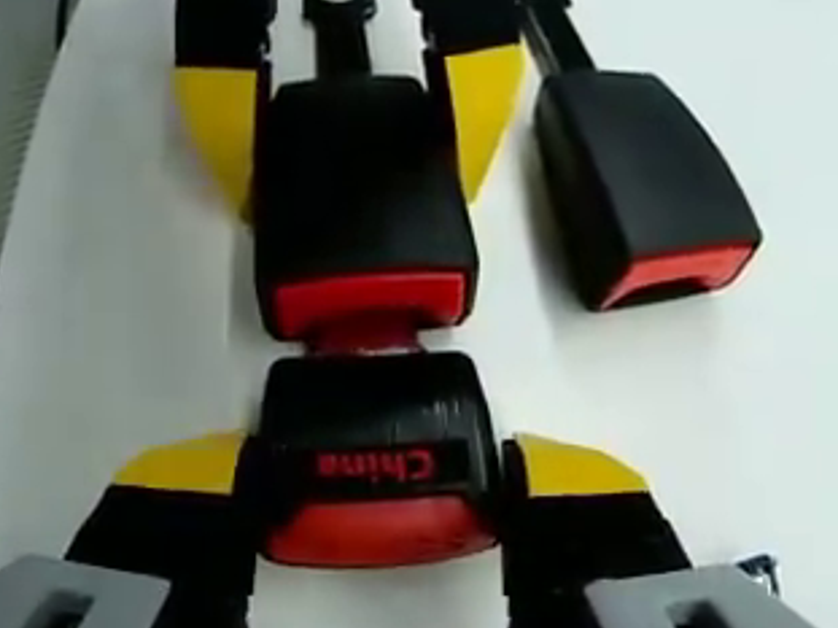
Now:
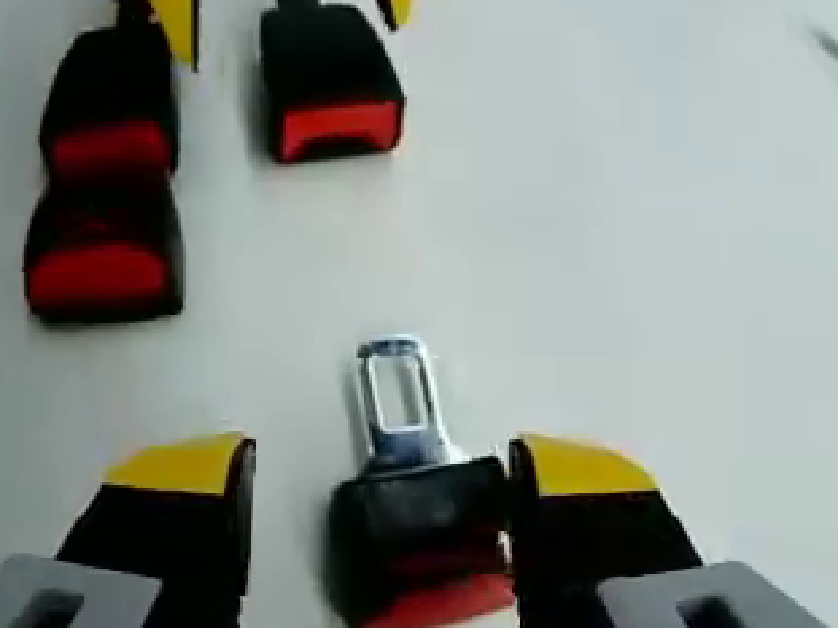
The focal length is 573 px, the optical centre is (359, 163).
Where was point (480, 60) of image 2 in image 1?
[768, 143]
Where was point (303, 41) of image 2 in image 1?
[626, 127]
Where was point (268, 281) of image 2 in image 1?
hidden
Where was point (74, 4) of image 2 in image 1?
hidden
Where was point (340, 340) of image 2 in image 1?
hidden
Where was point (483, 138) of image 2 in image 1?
[790, 252]
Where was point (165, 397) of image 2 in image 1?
out of view
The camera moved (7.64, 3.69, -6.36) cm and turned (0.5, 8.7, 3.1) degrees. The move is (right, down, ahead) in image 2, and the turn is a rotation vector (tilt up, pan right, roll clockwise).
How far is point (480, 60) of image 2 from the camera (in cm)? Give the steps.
Same point in image 1: (768, 143)
Lens distortion: too large to triangulate
Estimated depth ~ 27.9 cm
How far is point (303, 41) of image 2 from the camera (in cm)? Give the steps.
Same point in image 1: (626, 127)
Lens distortion: too large to triangulate
Estimated depth ~ 22.9 cm
